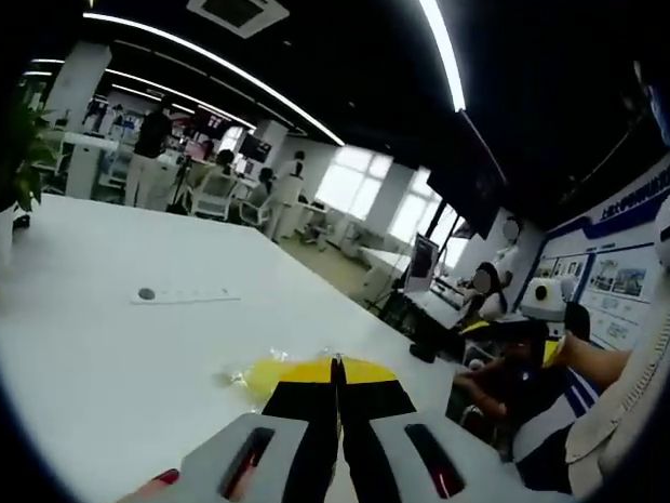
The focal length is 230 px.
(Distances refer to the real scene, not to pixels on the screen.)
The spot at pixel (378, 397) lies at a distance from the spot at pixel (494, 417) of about three feet.
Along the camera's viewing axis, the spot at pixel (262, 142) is eleven feet out.
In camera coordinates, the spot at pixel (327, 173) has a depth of twenty feet.
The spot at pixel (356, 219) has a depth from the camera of eighteen feet.
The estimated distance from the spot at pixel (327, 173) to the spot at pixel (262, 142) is nine feet.
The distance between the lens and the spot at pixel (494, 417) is two feet.
